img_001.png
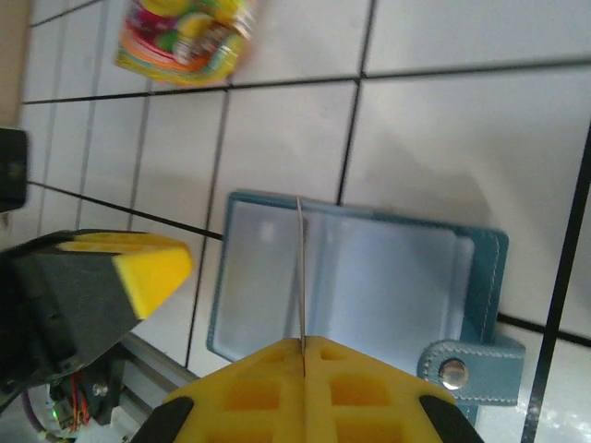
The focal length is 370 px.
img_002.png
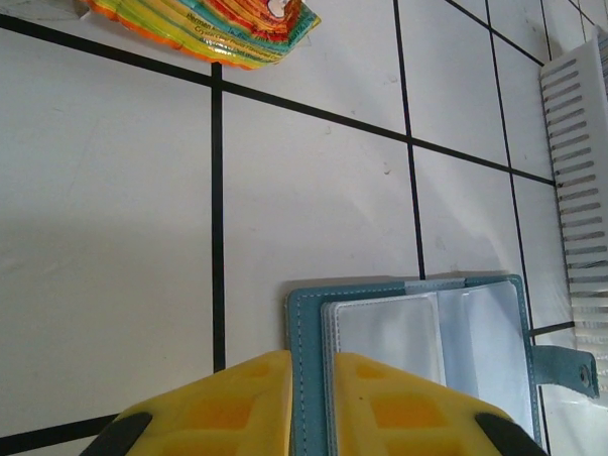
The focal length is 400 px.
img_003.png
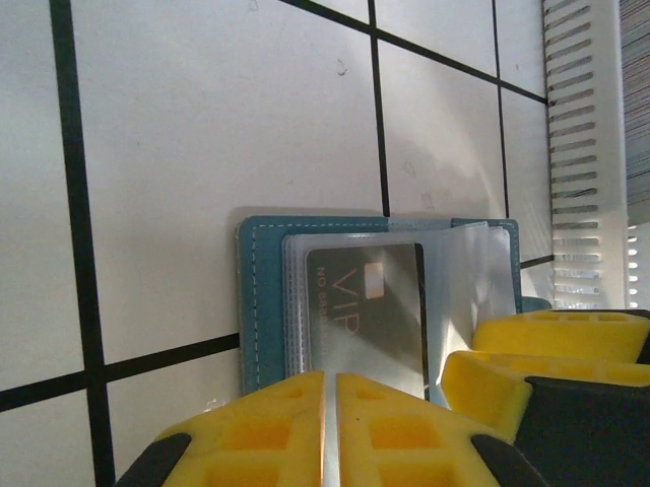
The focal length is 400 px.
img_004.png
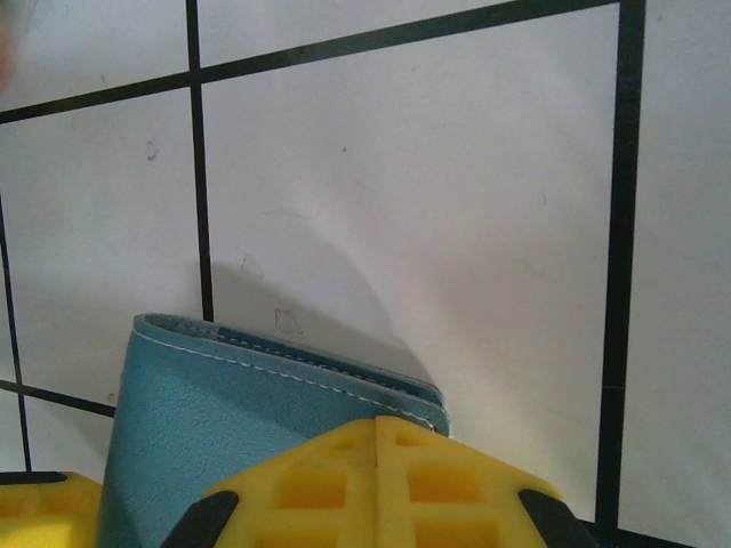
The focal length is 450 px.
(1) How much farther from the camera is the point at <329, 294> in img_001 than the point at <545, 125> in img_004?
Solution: 0.098m
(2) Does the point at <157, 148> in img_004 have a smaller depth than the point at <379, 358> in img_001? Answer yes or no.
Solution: yes
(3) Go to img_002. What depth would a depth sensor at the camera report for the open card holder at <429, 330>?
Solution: approx. 0.162m
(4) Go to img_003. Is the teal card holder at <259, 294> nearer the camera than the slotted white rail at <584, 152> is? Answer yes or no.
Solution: yes
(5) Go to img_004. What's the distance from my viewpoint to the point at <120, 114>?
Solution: approx. 0.131m
